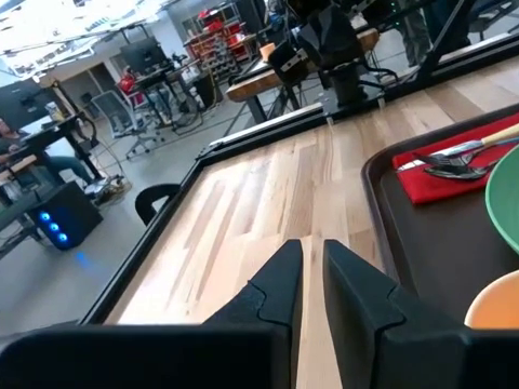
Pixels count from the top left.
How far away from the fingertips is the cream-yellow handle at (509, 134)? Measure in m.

0.407 m.

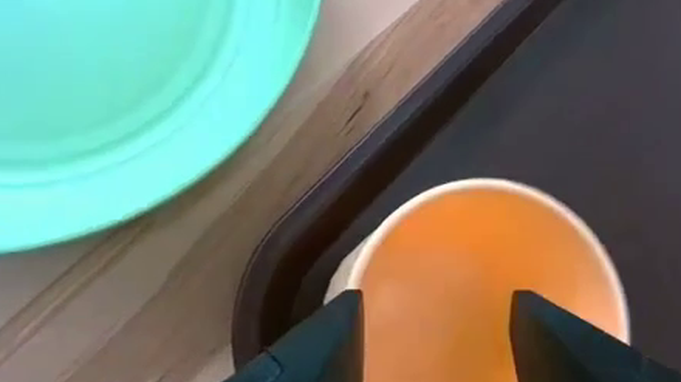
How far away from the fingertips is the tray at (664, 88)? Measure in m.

0.255 m.

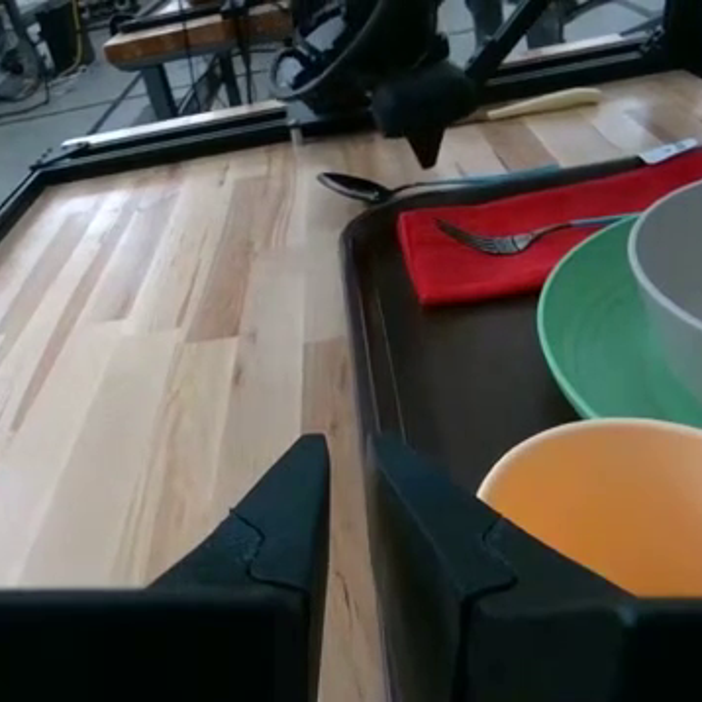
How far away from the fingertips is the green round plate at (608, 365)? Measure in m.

0.250 m.

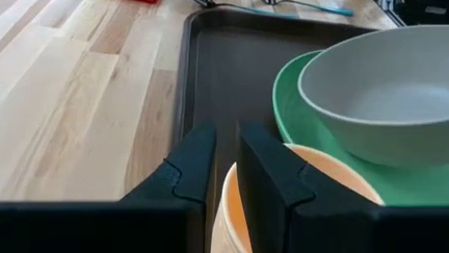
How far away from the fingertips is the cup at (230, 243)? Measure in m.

0.073 m.

